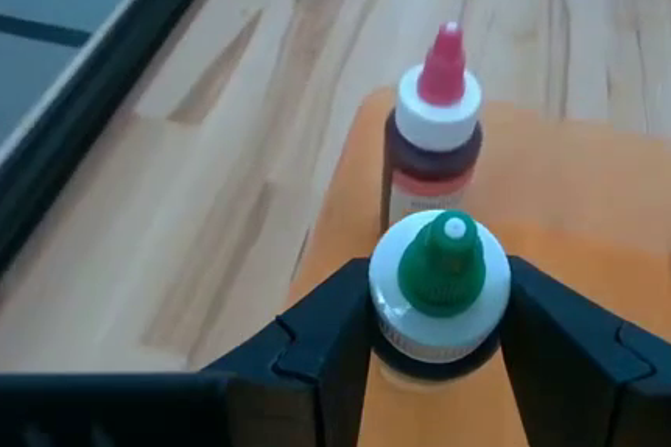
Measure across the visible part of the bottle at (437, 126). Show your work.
Physical size ≈ 3.2 cm
Opposite edges: (385, 124), (480, 129)
Size in pixels = sqrt((480 - 385)^2 + (129 - 124)^2) = 95 px
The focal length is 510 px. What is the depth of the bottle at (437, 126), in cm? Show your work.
Distance = focal length * physical size / size in pixels = 510 * 3.2 / 95 = 17.2 cm
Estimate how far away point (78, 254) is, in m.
0.228
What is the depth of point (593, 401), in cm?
6.4
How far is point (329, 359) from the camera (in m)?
0.064
